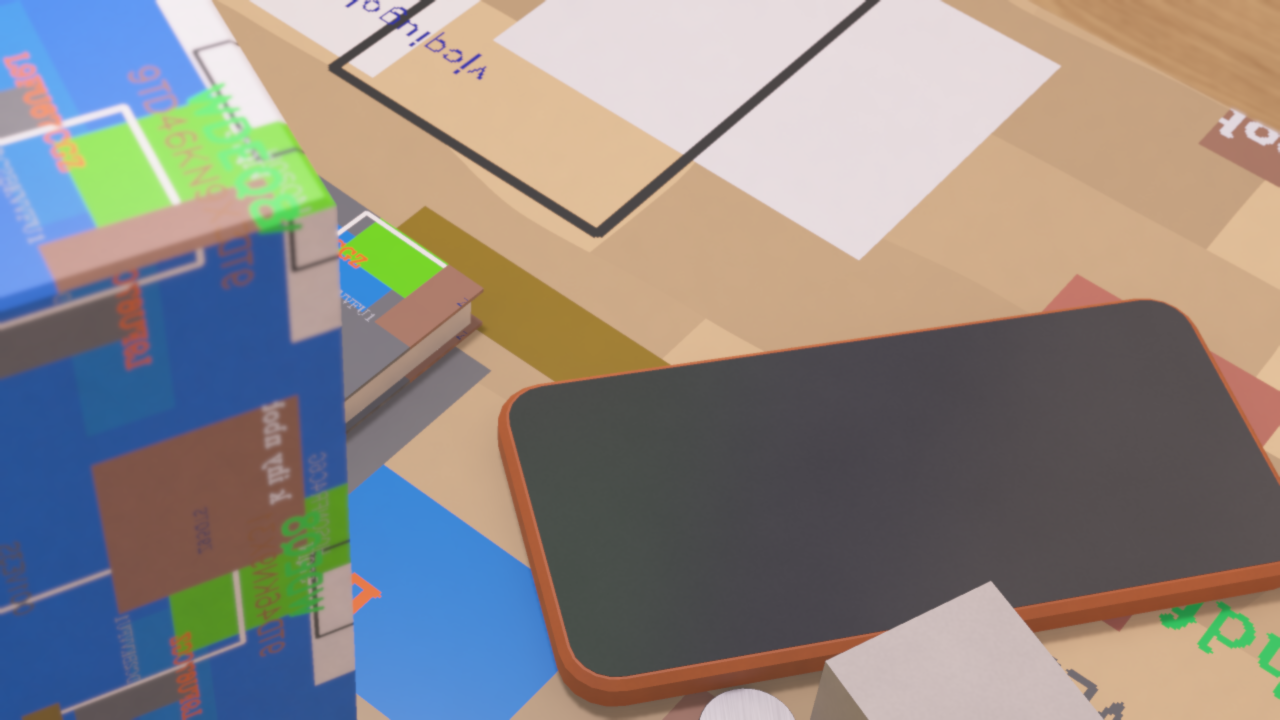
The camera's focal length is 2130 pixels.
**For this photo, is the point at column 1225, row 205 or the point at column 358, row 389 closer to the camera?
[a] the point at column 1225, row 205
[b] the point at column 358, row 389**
b

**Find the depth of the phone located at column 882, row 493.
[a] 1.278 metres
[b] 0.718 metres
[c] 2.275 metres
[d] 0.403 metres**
d

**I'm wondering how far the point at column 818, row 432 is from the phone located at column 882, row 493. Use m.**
0.018 metres

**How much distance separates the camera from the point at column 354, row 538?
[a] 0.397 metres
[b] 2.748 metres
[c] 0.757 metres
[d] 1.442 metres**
a

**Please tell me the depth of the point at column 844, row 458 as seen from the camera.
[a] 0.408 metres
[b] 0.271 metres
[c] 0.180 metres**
a

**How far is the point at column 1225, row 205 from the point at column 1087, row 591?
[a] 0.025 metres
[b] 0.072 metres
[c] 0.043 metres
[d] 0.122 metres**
d

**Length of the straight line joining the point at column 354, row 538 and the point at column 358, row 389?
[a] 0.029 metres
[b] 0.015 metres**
a

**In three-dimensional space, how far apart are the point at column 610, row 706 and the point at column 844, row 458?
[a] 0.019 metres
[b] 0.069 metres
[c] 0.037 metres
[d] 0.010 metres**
b

